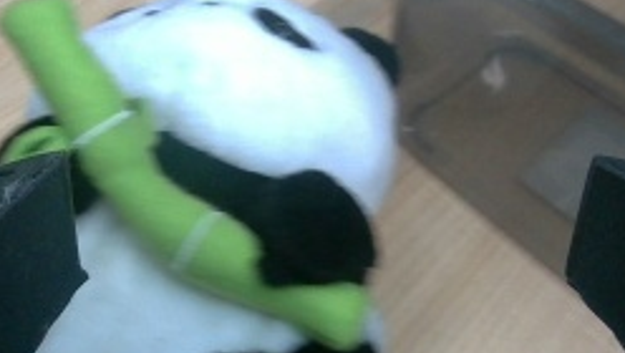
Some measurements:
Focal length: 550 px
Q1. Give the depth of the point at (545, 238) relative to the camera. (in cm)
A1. 25.4 centimetres

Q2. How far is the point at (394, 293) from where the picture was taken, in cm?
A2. 24.5 centimetres

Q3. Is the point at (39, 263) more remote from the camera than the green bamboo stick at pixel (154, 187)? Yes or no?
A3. no

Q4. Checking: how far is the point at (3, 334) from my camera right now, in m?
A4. 0.067 metres

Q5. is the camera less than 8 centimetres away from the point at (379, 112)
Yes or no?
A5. no

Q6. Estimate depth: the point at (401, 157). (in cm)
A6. 28.6 centimetres

